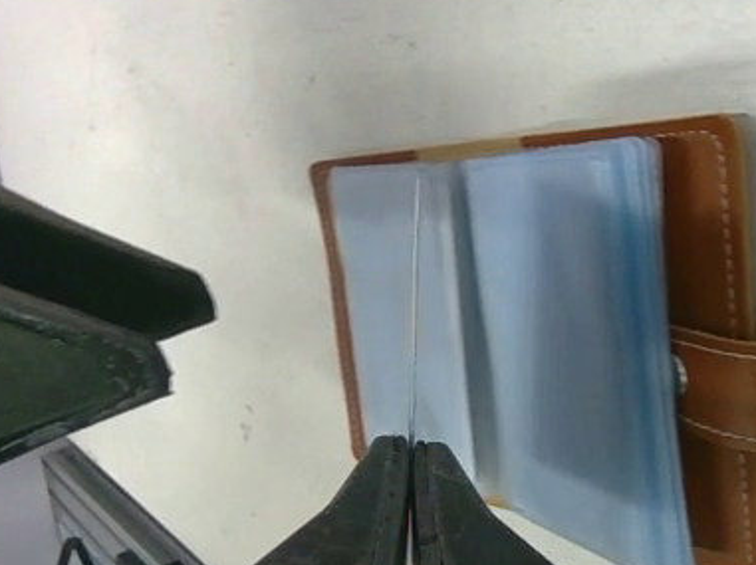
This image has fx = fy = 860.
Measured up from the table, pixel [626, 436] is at 18 mm.
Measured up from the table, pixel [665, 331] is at 15 mm.
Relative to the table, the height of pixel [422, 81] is 0 mm.
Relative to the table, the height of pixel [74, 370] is 109 mm.
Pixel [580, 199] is 16 mm above the table.
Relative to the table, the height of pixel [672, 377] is 15 mm.
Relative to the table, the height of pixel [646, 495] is 19 mm.
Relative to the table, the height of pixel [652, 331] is 16 mm.
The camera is 155 mm above the table.
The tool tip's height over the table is 76 mm.
